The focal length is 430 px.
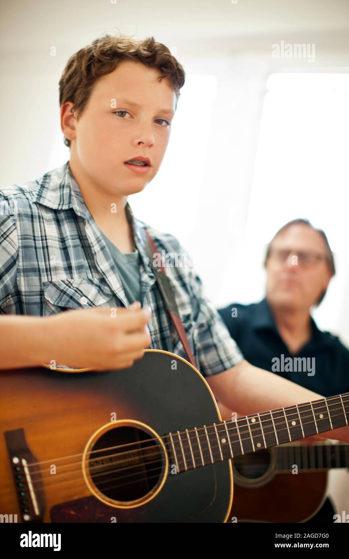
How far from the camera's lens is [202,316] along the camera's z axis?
114cm

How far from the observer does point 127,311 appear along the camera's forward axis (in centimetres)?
76

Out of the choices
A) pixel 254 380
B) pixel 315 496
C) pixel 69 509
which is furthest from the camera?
pixel 315 496

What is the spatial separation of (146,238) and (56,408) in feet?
1.66

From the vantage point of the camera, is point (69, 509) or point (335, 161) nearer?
point (69, 509)

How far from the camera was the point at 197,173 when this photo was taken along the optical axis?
139 centimetres

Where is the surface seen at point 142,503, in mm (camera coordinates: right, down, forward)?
(-59, 421, 808)

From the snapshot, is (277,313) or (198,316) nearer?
(198,316)

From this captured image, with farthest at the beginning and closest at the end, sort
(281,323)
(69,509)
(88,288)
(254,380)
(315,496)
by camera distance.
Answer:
(281,323)
(315,496)
(254,380)
(88,288)
(69,509)

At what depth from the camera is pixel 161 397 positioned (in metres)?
0.85

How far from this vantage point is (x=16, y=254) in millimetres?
849

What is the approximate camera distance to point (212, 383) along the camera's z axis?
113 centimetres

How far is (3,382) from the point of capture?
29.7 inches

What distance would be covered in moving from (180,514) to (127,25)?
3.70 ft

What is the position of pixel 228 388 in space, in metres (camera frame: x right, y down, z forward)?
(0.14, 0.28, 1.11)

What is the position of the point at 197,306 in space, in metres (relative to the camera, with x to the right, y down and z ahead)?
(0.06, 0.07, 1.16)

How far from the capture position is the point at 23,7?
41.3 inches

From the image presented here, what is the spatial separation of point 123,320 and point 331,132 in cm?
101

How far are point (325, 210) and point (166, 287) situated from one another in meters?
0.81

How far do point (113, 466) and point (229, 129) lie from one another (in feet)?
3.54

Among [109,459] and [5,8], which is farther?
[5,8]

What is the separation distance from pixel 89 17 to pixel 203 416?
99cm

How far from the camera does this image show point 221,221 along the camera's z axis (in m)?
1.57
